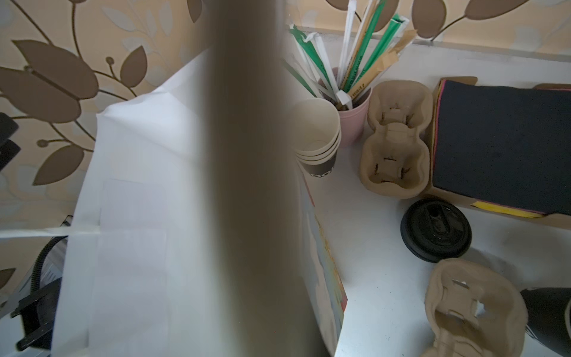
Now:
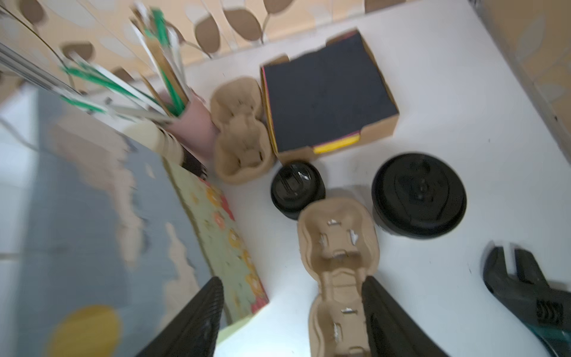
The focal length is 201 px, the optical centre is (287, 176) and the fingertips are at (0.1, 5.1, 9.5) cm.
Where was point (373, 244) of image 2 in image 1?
[517, 340]
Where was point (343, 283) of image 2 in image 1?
[466, 355]
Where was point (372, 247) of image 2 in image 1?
[514, 342]
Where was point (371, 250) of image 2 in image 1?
[512, 344]
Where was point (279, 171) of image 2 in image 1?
[422, 201]
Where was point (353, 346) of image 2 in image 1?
out of view
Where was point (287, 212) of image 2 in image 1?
[417, 247]
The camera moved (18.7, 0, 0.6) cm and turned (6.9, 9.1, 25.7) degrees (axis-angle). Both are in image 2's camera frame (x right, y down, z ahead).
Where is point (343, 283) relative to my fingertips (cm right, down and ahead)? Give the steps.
In image 1: (466, 355)
Lens distortion: small
Without the rotation = (466, 355) rotated by (-6.9, -9.1, -25.7) degrees = (486, 284)
Parallax in x = 486 − 343 = 143 px
Pixels from centre = 486 − 287 = 199 px
Depth = (focal length × move right − pixels from centre × move ahead) ÷ parallax = (201 × 18.7 − 199 × 0.6) ÷ 143 = (3758.7 − 119.4) ÷ 143 = 3639.3 ÷ 143 = 25.4 cm
Right of the camera ≈ 7.1 cm
Down from the camera ≈ 12.7 cm
From the fingertips = (right, down, depth) − fingertips = (7.1, 12.7, 25.4) − (0.1, 5.1, 9.5) = (7.0, 7.6, 15.9) cm
Between the fingers? no
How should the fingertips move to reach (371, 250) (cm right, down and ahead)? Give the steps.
In image 1: (512, 344)
Lens distortion: small
Without the rotation = (512, 344) rotated by (-6.9, -9.1, -25.7) degrees = (510, 253)
Parallax in x = 510 − 371 = 139 px
Pixels from centre = 510 − 287 = 223 px
Depth = (focal length × move right − pixels from centre × move ahead) ÷ parallax = (201 × 18.7 − 223 × 0.6) ÷ 139 = (3758.7 − 133.8) ÷ 139 = 3624.9 ÷ 139 = 26.1 cm
Right of the camera ≈ 11.0 cm
Down from the camera ≈ 9.1 cm
From the fingertips = (right, down, depth) − fingertips = (11.0, 9.1, 26.1) − (0.1, 5.1, 9.5) = (10.9, 4.0, 16.6) cm
Between the fingers? no
